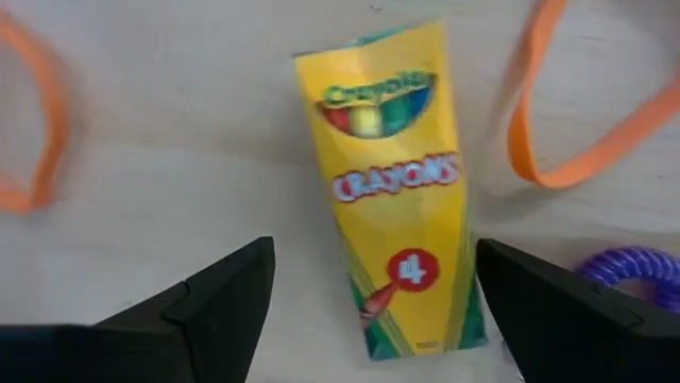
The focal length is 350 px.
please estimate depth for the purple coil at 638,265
It's roughly 10.0 cm from the lens.
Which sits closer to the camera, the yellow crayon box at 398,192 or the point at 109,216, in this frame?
The yellow crayon box at 398,192 is closer.
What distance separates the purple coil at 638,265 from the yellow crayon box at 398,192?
Close to 7.7 cm.
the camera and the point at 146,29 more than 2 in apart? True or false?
true
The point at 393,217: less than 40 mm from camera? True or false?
false
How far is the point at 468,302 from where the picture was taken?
Close to 10.0 cm.
